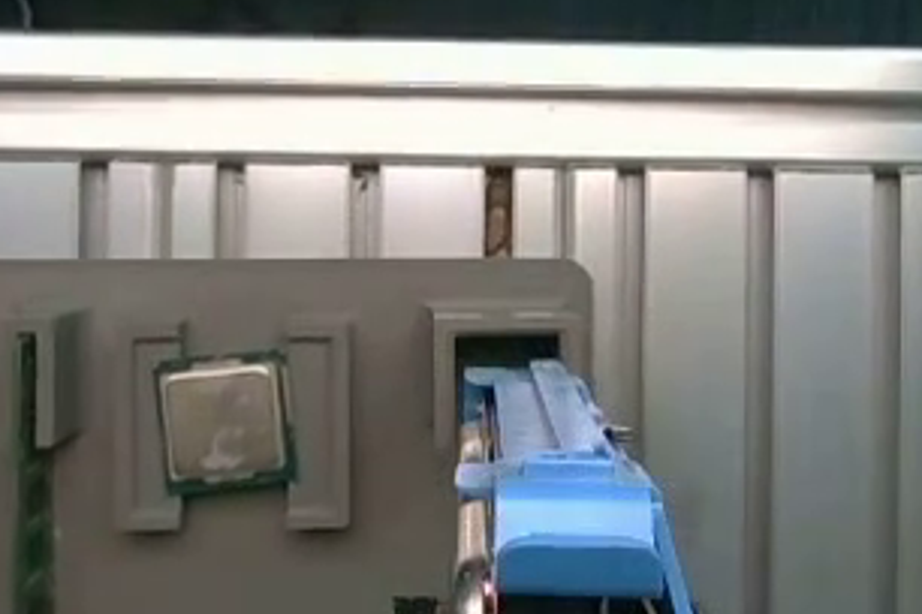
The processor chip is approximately 4 centimeters in width.
